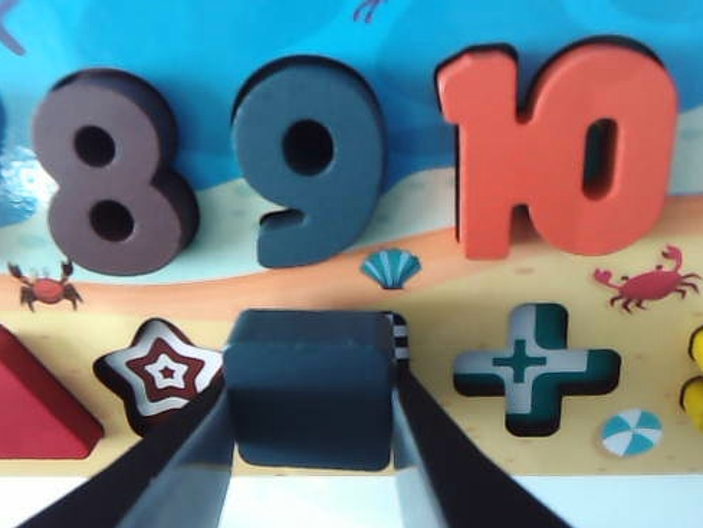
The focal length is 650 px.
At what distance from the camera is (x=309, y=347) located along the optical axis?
0.363 ft

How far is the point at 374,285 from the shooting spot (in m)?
0.139

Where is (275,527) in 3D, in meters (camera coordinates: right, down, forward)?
(-0.020, 0.070, 0.173)

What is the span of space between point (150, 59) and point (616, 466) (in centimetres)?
13.6

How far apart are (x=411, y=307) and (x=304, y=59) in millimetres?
55

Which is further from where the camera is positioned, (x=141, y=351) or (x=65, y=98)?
(x=141, y=351)

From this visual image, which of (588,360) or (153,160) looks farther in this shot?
(588,360)

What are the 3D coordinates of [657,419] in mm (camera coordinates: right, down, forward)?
(70, 35, 149)

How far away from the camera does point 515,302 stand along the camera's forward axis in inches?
5.46

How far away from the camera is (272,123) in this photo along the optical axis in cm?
11.7

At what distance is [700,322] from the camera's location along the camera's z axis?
13.8 cm

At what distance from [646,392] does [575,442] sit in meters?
0.020

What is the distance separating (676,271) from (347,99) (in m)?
0.076

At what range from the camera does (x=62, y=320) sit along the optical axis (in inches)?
5.90

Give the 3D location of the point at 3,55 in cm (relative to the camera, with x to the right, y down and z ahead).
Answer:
(-6.5, -3.9, 12.3)

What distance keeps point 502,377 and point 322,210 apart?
59mm

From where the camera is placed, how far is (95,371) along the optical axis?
0.506 feet

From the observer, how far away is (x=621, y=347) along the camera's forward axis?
14.2cm

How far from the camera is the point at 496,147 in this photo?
0.118 meters

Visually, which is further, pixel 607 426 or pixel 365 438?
pixel 607 426

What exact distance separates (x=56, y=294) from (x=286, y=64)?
0.074 m
